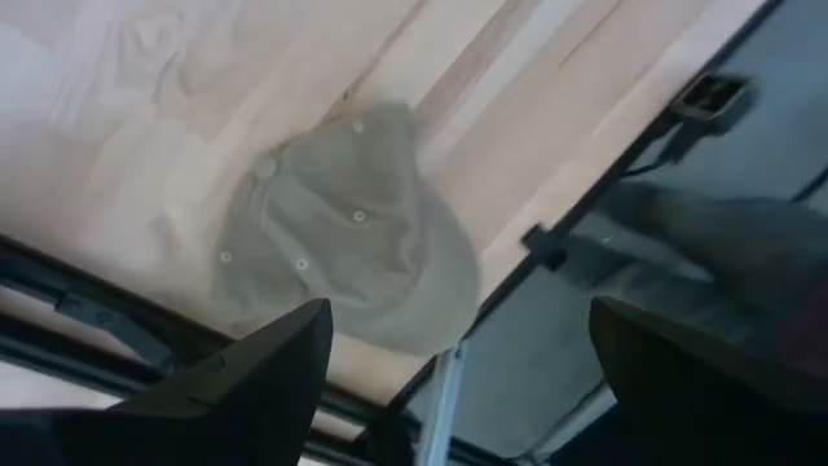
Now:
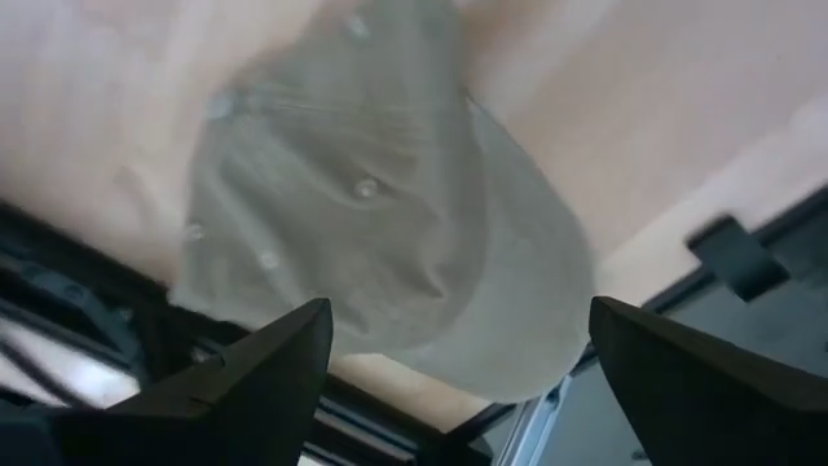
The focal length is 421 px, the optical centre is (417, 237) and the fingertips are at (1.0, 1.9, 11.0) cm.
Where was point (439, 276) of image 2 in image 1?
[410, 262]
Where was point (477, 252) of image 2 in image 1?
[426, 248]
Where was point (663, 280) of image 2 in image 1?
[512, 264]
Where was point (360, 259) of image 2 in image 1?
[357, 258]
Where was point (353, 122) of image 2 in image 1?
[353, 177]
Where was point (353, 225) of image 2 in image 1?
[353, 238]
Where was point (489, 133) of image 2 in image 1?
[422, 185]
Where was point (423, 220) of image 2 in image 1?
[396, 231]
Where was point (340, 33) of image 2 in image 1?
[347, 130]
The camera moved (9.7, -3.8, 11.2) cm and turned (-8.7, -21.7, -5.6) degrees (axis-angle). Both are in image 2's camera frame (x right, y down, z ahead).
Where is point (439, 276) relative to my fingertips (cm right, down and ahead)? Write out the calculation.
In image 1: (410, 262)
Lens distortion: small
Without the rotation = (410, 262) rotated by (8.7, 21.7, 5.6) degrees = (577, 204)
Shift in x = 577 - 439 = 138 px
Pixels from centre = 577 - 417 = 160 px
Depth = (focal length * move right - pixels from centre * move ahead) / shift = (421 * 9.7 - 160 * 11.2) / 138 = (4083.7 - 1792) / 138 = 2291.7 / 138 = 16.6 cm
Right of the camera = (x - centre x) * depth / focal length = (439 - 417) * 16.6 / 421 = 0.9 cm
Down from the camera = (y - centre y) * depth / focal length = (276 - 237) * 16.6 / 421 = 1.5 cm
From the fingertips = (right, down, depth) - fingertips = (0.9, 1.5, 16.6) - (1.0, 1.9, 11.0) = (-0.1, -0.4, 5.6) cm
Between the fingers? no
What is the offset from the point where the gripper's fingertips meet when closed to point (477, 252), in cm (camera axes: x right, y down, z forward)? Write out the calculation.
In image 1: (426, 248)
Lens distortion: small
Without the rotation = (426, 248) rotated by (8.7, 21.7, 5.6) degrees = (598, 191)
Shift in x = 598 - 477 = 121 px
Pixels from centre = 598 - 417 = 181 px
Depth = (focal length * move right - pixels from centre * move ahead) / shift = (421 * 9.7 - 181 * 11.2) / 121 = (4083.7 - 2027.2) / 121 = 2056.5 / 121 = 17.0 cm
Right of the camera = (x - centre x) * depth / focal length = (477 - 417) * 17.0 / 421 = 2.4 cm
Down from the camera = (y - centre y) * depth / focal length = (252 - 237) * 17.0 / 421 = 0.6 cm
From the fingertips = (right, down, depth) - fingertips = (2.4, 0.6, 17.0) - (1.0, 1.9, 11.0) = (1.4, -1.3, 6.0) cm
Between the fingers? no
